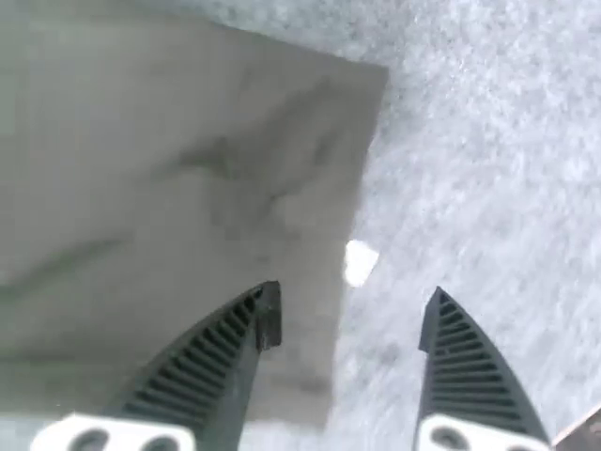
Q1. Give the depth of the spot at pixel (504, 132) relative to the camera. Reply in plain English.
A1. Along the camera's viewing axis, the spot at pixel (504, 132) is 199 millimeters out.

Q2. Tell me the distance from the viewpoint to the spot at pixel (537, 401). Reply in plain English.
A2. The z-distance from the camera to the spot at pixel (537, 401) is 226 millimeters.

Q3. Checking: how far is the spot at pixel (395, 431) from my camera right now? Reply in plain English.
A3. The camera sees the spot at pixel (395, 431) at a depth of 222 millimeters.

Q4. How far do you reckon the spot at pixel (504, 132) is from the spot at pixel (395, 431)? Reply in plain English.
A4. The real-world distance between the spot at pixel (504, 132) and the spot at pixel (395, 431) is approximately 160 millimeters.

